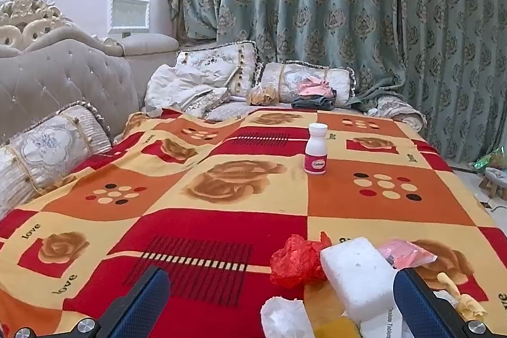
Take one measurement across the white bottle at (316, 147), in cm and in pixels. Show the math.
Physical span ~ 11.0 cm
Edges: (314, 174), (318, 122)
Apparent span = sqrt((318 - 314)**2 + (174 - 122)**2) = 52 px
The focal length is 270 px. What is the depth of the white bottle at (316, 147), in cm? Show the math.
Distance = focal length * physical span / apparent span = 270 * 11.0 / 52 = 57.1 cm
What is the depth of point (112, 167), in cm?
66.2
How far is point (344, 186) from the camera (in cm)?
52.6
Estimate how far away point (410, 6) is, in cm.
147.8
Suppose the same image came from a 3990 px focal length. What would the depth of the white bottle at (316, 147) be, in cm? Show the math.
Distance = focal length * physical span / apparent span = 3990 * 11.0 / 52 = 844.0 cm
